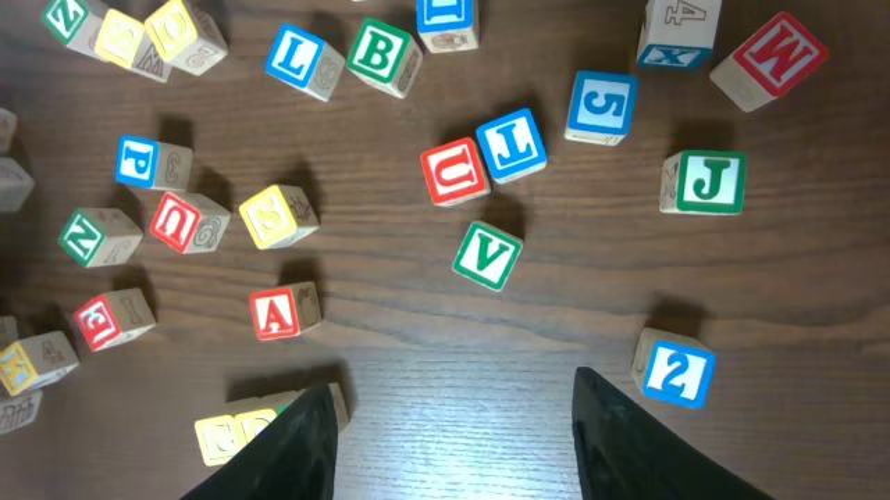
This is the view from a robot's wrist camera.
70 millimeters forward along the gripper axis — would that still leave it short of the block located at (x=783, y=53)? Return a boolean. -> True
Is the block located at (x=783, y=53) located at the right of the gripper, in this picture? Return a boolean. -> True
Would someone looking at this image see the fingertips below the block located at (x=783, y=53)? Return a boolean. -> True.
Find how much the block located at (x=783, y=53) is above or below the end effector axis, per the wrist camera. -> 67 millimeters up.
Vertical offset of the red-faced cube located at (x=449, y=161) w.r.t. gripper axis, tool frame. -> 12 millimeters up.
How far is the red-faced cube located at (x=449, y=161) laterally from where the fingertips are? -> 4 millimeters to the right.
